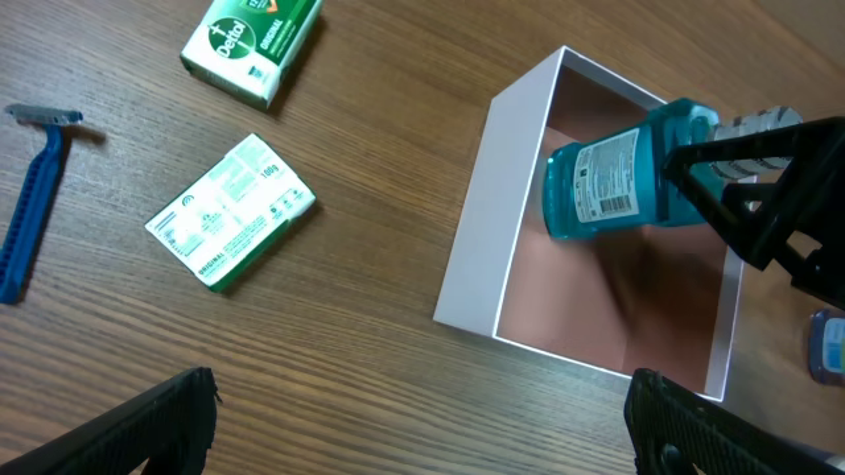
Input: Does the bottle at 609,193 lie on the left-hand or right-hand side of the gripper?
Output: Right.
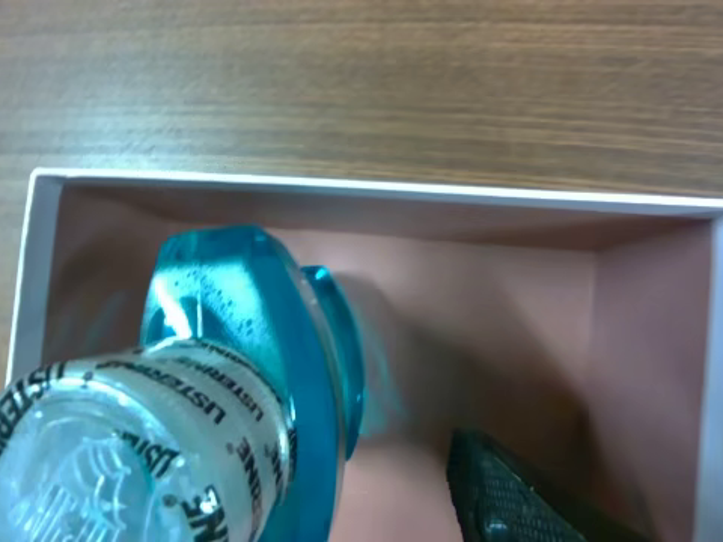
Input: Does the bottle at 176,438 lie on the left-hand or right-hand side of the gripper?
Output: Left.
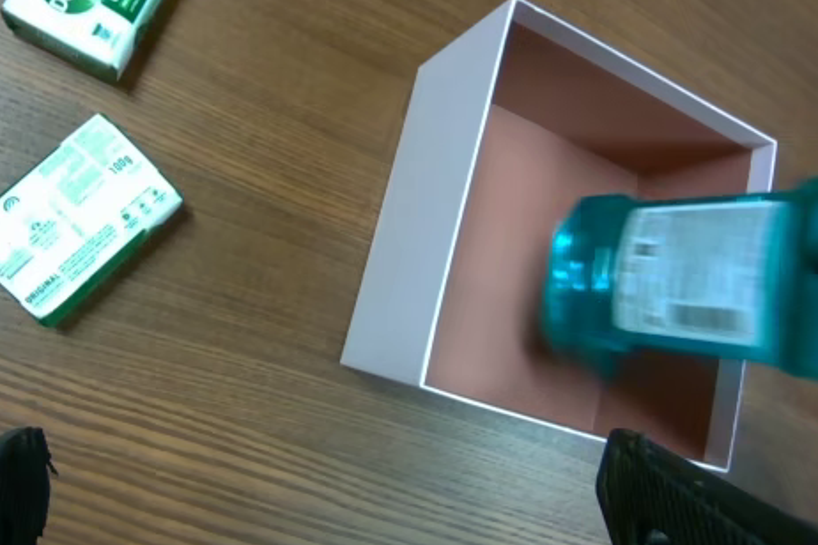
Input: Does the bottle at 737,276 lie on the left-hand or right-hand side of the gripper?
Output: Right.
